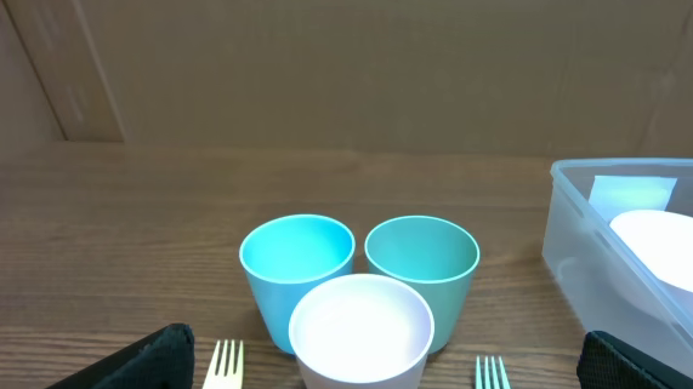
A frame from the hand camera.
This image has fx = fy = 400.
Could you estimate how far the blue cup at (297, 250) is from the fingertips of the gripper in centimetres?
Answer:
21.8
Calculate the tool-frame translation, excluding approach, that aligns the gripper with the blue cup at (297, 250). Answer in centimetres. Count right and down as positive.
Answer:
(-7.0, 9.2)
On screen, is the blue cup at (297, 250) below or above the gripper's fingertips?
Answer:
above
